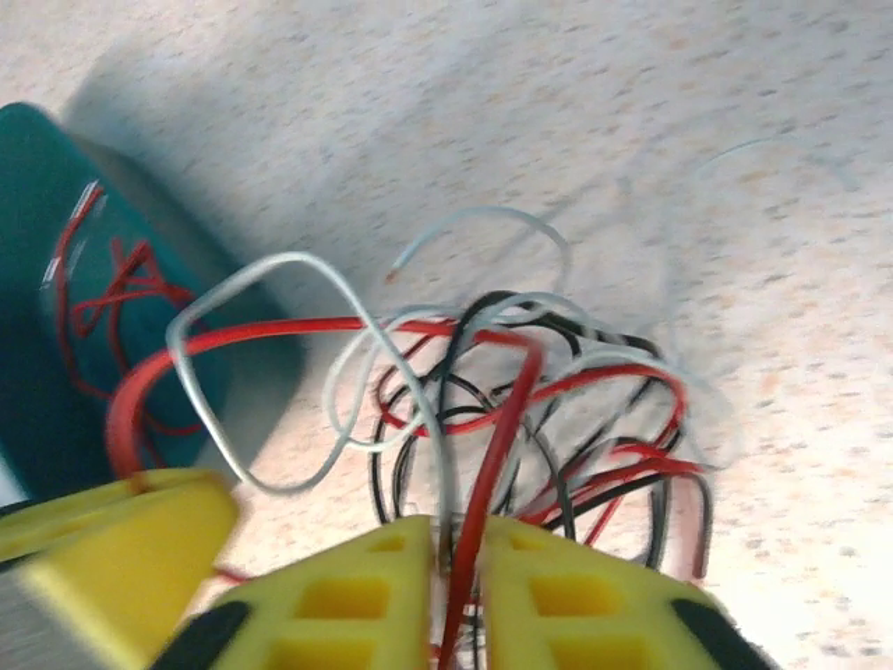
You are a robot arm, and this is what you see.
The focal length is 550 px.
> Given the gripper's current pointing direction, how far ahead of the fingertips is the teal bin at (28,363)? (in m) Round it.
Roughly 0.24 m ahead of the tips.
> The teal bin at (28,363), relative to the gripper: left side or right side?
Pretty sure it's left.
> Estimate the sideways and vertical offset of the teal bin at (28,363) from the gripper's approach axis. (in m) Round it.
Shift 0.27 m to the left and 0.09 m down.
